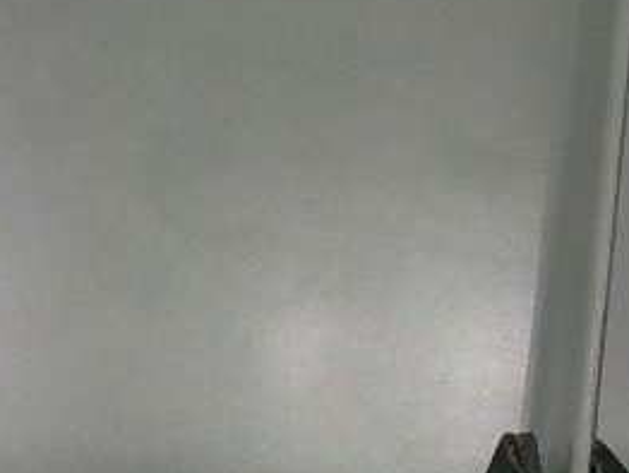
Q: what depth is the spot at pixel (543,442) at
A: Somewhere near 88 mm.
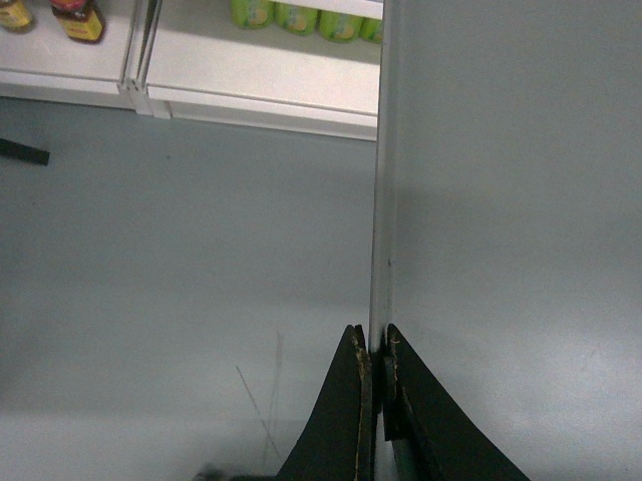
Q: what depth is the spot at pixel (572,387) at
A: Somewhere near 109 mm.
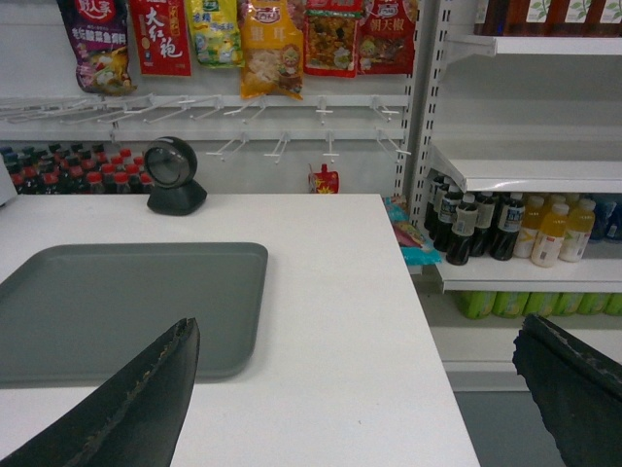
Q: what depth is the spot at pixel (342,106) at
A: Somewhere near 1135 mm.
